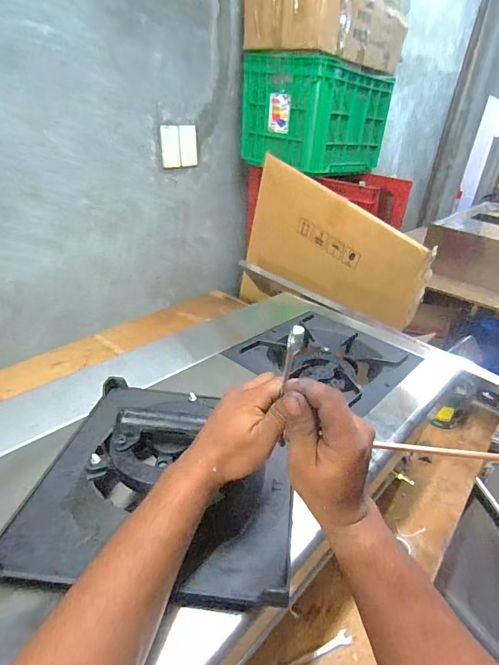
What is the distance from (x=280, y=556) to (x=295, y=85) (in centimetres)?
130.8

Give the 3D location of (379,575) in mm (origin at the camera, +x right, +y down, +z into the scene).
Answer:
(104, 194, 278)

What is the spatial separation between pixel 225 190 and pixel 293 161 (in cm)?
28.4

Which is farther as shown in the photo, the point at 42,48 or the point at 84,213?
the point at 84,213

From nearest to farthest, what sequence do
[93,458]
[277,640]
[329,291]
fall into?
[93,458]
[277,640]
[329,291]

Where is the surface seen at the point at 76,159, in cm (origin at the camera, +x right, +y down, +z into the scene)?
(-44.3, -44.0, 111.0)

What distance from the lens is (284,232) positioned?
1386mm

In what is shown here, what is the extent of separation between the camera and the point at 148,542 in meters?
0.287

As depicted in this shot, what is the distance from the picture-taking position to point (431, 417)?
3.245 ft

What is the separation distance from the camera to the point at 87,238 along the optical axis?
1187 millimetres

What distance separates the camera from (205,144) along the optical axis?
1379 mm

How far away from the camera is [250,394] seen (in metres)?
0.364

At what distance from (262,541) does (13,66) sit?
3.635 feet

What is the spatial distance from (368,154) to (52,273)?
1.147 m

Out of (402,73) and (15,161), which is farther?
(402,73)

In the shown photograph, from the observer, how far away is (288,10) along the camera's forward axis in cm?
118.7

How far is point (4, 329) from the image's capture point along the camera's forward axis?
1.087 metres

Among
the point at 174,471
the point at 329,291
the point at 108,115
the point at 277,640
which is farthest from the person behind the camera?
the point at 329,291

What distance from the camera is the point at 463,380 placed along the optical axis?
976 millimetres

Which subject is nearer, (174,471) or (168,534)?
(168,534)

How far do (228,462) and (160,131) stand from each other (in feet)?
3.894

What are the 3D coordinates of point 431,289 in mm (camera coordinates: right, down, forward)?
(1075, -240, 2218)

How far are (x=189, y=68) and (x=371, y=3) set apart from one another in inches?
22.34
